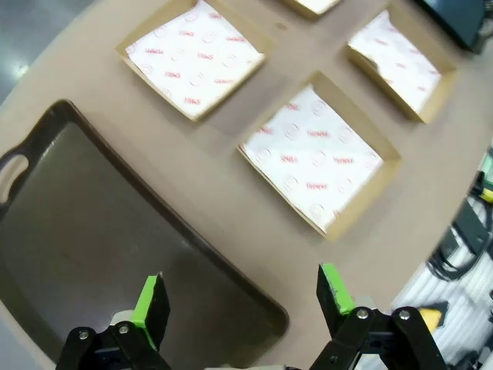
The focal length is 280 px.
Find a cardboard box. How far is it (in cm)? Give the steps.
Location: (353, 117)
Edges: (275, 107), (371, 202)
Size in the image = √((371 − 275)² + (202 − 107)²) = 135 px
Real size ≈ 15.0 cm
Depth = focal length × real size / size in the image = 280 × 15.0 / 135 = 31.1 cm
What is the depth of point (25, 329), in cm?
25.9
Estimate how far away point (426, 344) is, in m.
0.070
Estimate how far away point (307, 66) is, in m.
0.315
